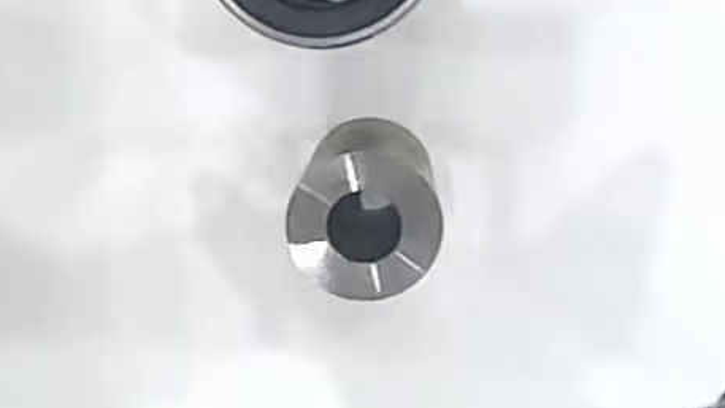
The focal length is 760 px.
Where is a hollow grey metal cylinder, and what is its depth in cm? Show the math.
Location: (367, 208)
Opposite edges: (287, 209), (440, 209)
Size in the image = 440 − 287 = 153 px
Physical size ≈ 3.7 cm
Distance from the camera = focal length × physical size / size in the image = 760 × 3.7 / 153 = 18.4 cm
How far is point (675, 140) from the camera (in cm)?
21.8
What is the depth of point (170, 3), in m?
0.221
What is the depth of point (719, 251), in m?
0.226
